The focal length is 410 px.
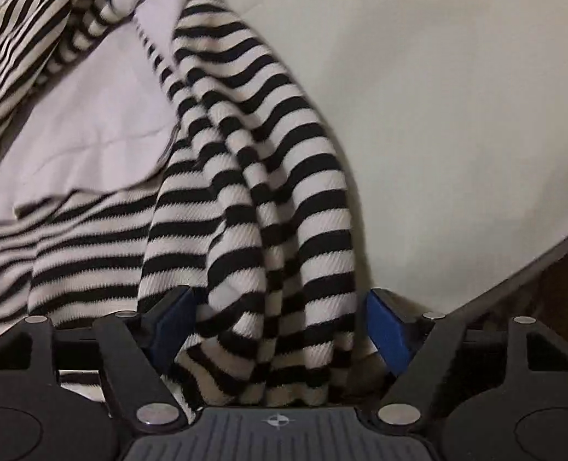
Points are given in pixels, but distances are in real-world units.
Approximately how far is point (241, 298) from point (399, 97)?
0.120 m

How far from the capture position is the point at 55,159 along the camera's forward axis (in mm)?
240

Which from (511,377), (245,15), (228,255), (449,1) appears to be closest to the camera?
(511,377)

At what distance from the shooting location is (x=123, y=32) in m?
0.258

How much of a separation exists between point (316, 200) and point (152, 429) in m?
0.122

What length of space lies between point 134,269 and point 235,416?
14.9cm

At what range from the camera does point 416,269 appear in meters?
0.163

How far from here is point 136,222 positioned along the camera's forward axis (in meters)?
0.201

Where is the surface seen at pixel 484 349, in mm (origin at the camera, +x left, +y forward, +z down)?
(-44, 79, 27)

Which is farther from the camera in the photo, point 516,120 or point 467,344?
point 516,120

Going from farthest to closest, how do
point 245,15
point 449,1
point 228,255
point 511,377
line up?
point 245,15 → point 449,1 → point 228,255 → point 511,377

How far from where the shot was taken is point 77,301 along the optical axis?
0.646ft

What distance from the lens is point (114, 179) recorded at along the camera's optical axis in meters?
0.216

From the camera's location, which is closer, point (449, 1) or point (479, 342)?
point (479, 342)

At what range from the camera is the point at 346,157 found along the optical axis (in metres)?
0.183

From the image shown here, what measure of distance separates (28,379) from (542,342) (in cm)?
10.4

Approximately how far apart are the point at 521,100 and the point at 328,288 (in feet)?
0.425

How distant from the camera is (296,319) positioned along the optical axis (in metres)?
0.145

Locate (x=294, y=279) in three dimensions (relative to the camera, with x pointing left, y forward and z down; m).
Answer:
(-0.004, 0.153, 0.018)

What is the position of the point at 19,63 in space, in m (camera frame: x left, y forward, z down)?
(0.212, 0.257, -0.129)

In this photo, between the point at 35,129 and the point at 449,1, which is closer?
the point at 449,1

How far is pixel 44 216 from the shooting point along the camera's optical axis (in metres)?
0.229

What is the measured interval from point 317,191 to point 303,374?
0.240 feet
